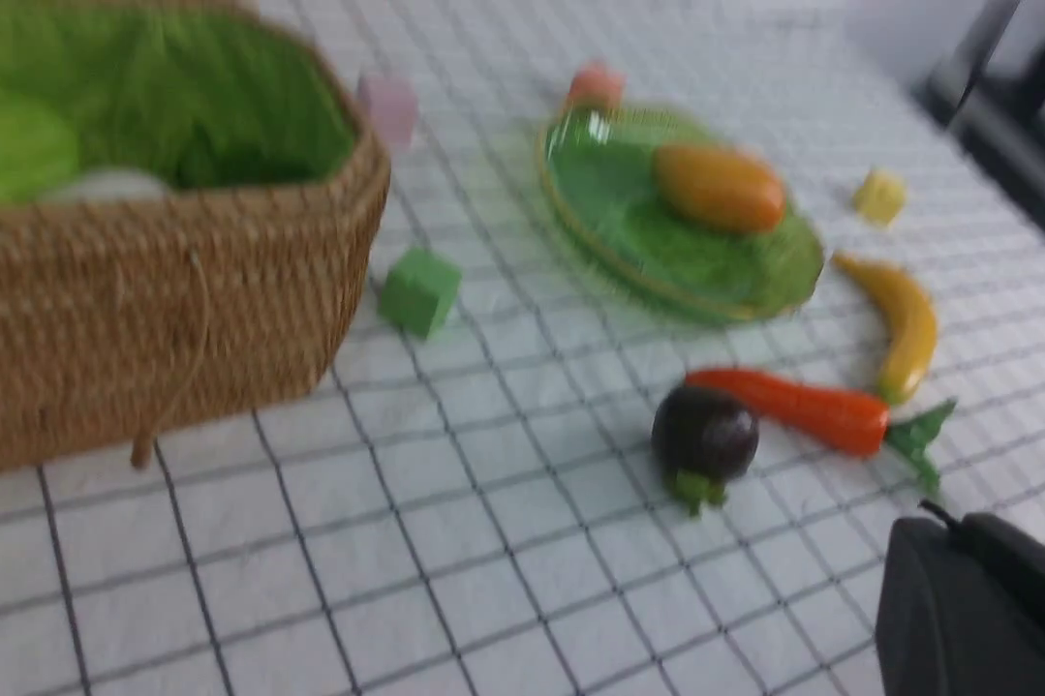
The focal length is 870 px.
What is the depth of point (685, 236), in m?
0.718
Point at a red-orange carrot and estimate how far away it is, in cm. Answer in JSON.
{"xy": [839, 417], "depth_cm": 57.9}
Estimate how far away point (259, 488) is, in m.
0.427
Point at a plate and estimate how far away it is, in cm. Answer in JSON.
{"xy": [719, 277], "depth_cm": 68.9}
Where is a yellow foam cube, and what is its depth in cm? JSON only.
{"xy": [882, 192], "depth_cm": 84.8}
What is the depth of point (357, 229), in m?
0.403
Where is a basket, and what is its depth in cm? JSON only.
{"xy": [168, 303], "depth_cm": 36.1}
